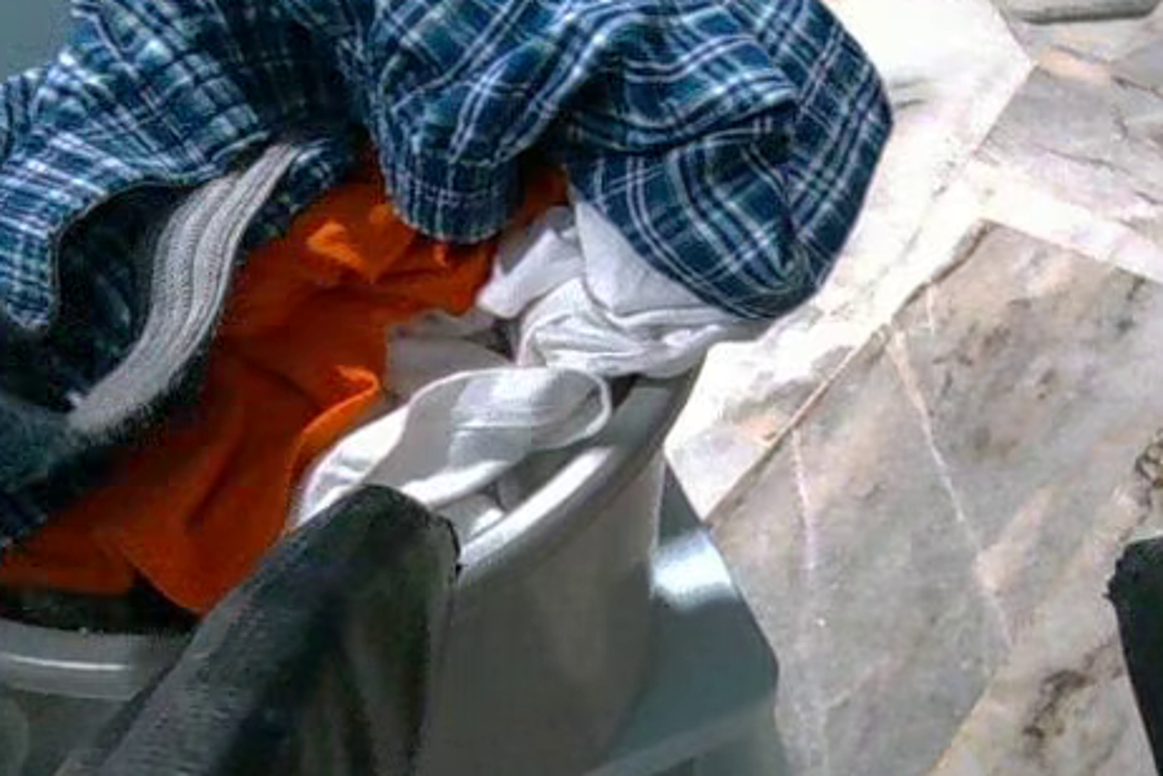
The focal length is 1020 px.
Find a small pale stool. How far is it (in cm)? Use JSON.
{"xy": [706, 709], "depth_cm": 62.4}
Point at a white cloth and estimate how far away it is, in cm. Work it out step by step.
Position in the image: (587, 313)
Edges: (301, 493), (651, 270)
Span in the image = √((651 − 301)² + (493 − 270)²) = 415 px
Actual span ≈ 12.9 cm
Distance from the camera = focal length × actual span ÷ span in the image = 1020 × 12.9 ÷ 415 = 31.7 cm
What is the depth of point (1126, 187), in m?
1.255
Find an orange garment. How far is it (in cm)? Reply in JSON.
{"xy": [192, 507], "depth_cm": 29.2}
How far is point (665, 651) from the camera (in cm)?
63.4
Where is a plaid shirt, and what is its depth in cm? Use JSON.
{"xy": [701, 99], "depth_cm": 28.9}
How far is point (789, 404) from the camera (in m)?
1.089
